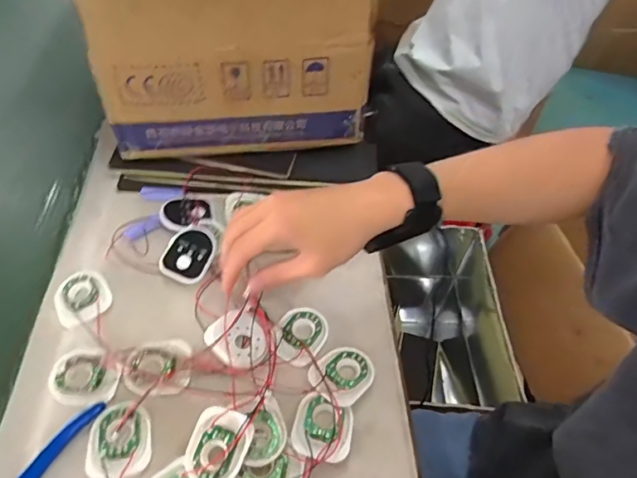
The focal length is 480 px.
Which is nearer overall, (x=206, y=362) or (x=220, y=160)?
(x=206, y=362)

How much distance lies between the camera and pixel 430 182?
0.40 meters

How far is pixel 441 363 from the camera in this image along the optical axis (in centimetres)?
121.1

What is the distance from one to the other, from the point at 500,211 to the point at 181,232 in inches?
12.40

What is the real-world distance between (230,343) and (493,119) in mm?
723

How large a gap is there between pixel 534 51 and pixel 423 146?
293 millimetres

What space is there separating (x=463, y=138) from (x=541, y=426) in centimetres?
61.5

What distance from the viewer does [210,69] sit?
18.57 inches

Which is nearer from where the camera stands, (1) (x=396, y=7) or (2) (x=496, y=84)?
(2) (x=496, y=84)

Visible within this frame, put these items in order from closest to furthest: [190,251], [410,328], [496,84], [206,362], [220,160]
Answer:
[206,362] < [190,251] < [220,160] < [496,84] < [410,328]

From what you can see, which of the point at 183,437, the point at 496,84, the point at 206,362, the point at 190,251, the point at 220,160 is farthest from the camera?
the point at 496,84

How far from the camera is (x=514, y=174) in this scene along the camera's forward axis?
415 millimetres

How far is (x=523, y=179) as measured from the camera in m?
0.41

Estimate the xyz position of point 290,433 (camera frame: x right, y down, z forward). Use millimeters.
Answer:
(-23, 161, 397)

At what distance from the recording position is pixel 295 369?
444 millimetres

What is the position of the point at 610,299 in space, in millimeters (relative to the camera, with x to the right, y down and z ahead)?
(233, 48, 387)

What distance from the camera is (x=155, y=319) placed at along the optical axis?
457 millimetres

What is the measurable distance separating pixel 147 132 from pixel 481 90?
2.091ft

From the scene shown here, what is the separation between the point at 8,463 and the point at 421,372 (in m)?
0.93

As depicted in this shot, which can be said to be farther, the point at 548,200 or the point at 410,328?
the point at 410,328

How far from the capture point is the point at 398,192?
398 mm

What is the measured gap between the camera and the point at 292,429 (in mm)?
399

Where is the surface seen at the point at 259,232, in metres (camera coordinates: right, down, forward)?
(-0.047, -0.005, 0.383)
